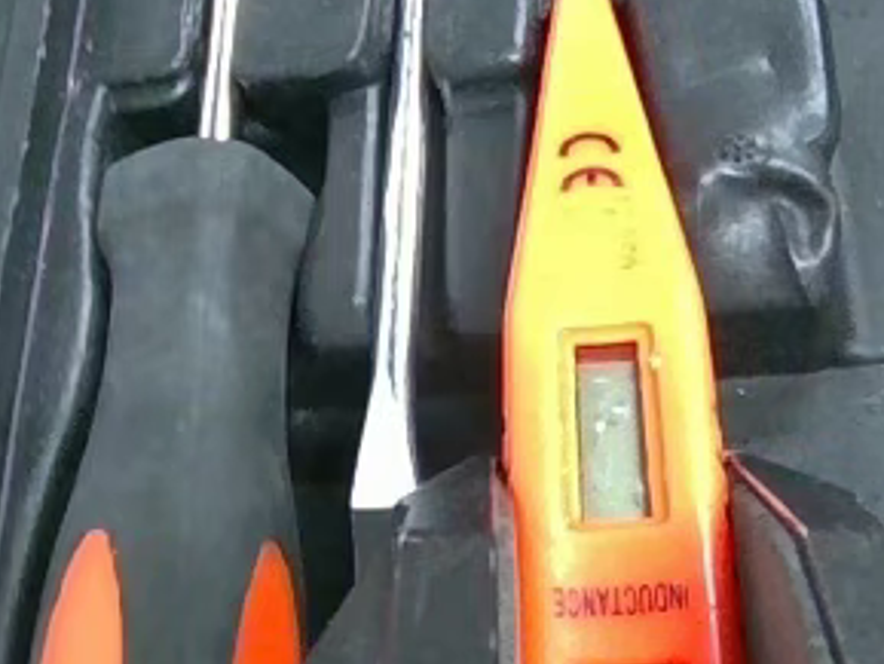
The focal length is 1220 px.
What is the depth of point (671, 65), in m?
0.122
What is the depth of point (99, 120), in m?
0.133
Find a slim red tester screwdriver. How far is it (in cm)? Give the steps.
Pixel: (604, 466)
Edges: (509, 490), (726, 483)
Size in the image = √((726 - 509)² + (490 - 483)²) = 217 px
True size ≈ 1.6 cm
Depth = focal length × true size / size in the image = 1220 × 1.6 / 217 = 9.0 cm
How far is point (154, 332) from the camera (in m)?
0.117
